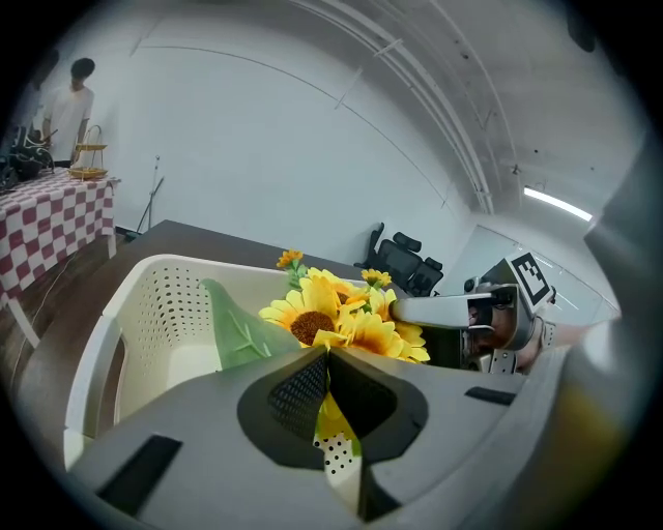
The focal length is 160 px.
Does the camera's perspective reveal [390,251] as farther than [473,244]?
No

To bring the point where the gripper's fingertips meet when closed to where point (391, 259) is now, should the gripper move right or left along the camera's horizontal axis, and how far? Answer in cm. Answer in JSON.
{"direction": "right", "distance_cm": 68.7}

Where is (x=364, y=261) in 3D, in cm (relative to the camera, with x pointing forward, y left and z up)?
(222.3, -50.4, 6.3)

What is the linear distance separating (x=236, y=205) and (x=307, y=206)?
0.716 metres

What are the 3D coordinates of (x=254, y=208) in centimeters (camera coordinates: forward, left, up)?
(142.2, 74.6, 57.2)

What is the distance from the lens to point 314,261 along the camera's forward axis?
2.204 ft

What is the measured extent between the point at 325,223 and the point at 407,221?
51.39 inches

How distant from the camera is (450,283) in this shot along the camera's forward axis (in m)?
3.022

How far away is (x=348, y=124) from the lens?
130.0 cm

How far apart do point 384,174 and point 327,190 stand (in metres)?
0.779

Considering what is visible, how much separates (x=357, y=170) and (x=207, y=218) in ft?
5.480

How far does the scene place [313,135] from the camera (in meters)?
1.262

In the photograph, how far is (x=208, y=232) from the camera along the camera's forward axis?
1.561 feet

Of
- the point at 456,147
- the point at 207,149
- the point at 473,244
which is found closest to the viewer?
the point at 207,149

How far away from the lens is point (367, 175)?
5.412 feet

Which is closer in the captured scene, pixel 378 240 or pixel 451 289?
pixel 378 240

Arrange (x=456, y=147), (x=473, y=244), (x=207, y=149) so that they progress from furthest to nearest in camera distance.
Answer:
1. (x=473, y=244)
2. (x=456, y=147)
3. (x=207, y=149)

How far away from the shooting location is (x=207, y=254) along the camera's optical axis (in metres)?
0.374

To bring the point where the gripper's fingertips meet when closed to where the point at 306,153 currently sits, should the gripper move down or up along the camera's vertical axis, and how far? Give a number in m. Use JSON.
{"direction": "up", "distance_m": 1.157}

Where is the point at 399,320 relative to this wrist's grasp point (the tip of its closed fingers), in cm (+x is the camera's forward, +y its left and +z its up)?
(2.8, -5.9, 0.1)

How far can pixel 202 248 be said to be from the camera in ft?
1.248

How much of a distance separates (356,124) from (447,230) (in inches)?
100.61

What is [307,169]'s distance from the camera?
141.5 centimetres

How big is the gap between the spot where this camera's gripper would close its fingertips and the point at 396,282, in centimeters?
165.9

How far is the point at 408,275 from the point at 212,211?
6.897 feet

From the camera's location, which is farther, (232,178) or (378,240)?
(378,240)

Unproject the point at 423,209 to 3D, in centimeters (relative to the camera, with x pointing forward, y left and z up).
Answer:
(218.0, -148.5, 89.1)
